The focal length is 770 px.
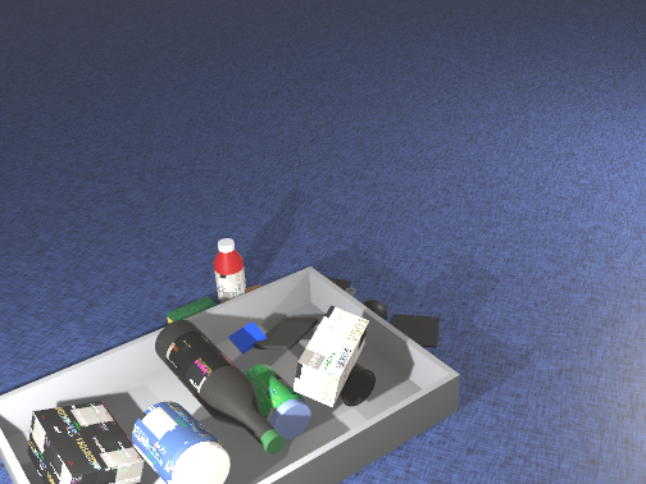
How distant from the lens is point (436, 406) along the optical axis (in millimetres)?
1159

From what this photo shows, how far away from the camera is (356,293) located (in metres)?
1.49

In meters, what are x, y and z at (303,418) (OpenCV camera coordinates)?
(-0.030, 0.265, 1.151)

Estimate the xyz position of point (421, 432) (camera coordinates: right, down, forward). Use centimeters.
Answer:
(15.0, 29.1, 116.2)

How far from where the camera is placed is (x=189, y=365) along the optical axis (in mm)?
1166

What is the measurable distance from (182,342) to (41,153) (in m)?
1.17

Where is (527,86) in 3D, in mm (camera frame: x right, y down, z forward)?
(661, -504, 2465)

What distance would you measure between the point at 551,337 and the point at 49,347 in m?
0.90

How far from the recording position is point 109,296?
152.5 cm

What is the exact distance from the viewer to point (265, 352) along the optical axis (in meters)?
1.34

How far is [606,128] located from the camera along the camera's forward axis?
7.034ft

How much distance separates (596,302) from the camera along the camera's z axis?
143.1cm

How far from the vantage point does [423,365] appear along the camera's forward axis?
1.22 m

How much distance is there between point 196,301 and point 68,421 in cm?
40.0

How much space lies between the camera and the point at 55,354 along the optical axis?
1.38 m
